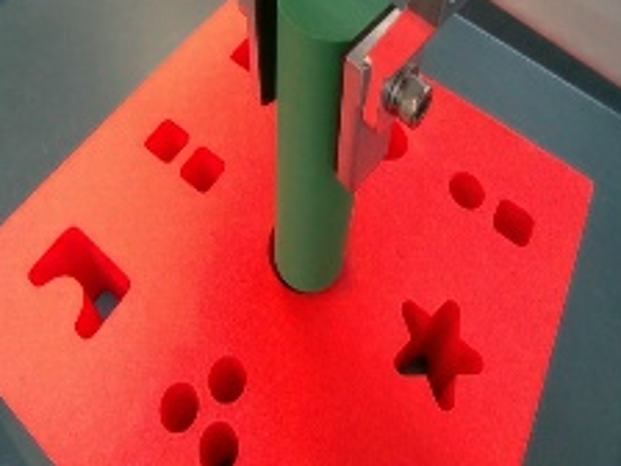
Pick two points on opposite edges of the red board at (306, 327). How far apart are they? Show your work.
Physical size ≈ 23.8 cm
Edge pixels: (16, 213), (532, 417)
Apparent size = √((532 − 16)² + (417 − 213)²) = 555 px
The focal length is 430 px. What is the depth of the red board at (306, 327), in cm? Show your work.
Depth = focal length × physical size / apparent size = 430 × 23.8 / 555 = 18.4 cm
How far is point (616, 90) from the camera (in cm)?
31.8
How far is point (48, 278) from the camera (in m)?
0.20
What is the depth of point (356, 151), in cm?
12.8
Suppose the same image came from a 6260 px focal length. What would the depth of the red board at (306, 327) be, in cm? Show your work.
Depth = focal length × physical size / apparent size = 6260 × 23.8 / 555 = 268.4 cm
